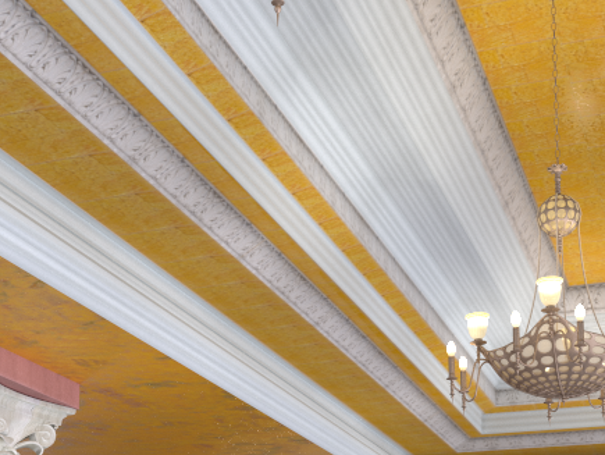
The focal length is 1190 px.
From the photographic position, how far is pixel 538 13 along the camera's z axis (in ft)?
21.6

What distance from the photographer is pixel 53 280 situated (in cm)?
529

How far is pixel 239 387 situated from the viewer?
712 centimetres

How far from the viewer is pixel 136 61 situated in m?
4.99

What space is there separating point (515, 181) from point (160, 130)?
356 centimetres

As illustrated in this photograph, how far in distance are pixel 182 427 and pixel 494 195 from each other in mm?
2569

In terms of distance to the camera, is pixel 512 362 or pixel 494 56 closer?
pixel 512 362

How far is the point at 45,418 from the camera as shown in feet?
21.8

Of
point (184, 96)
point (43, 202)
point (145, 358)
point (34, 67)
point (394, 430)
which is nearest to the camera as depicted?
point (34, 67)

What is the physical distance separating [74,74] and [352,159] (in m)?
2.28

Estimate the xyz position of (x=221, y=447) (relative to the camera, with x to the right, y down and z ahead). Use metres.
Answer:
(-0.59, 1.58, 8.60)

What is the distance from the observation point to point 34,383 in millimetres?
6426

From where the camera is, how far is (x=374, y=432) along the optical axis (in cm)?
1068

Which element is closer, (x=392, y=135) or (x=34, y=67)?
(x=34, y=67)

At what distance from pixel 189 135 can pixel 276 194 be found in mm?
1002

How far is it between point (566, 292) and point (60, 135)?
6.32m

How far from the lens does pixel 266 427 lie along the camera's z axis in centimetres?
798

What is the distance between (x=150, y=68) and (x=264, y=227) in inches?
60.6

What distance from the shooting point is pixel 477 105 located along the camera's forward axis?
728 cm

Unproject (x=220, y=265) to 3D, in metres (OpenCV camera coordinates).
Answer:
(-0.45, 0.21, 6.68)

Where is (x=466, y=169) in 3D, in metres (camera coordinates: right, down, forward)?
(0.99, -0.33, 7.57)

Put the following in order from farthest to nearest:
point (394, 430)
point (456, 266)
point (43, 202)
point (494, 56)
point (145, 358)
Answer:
point (394, 430) > point (456, 266) > point (494, 56) > point (145, 358) > point (43, 202)
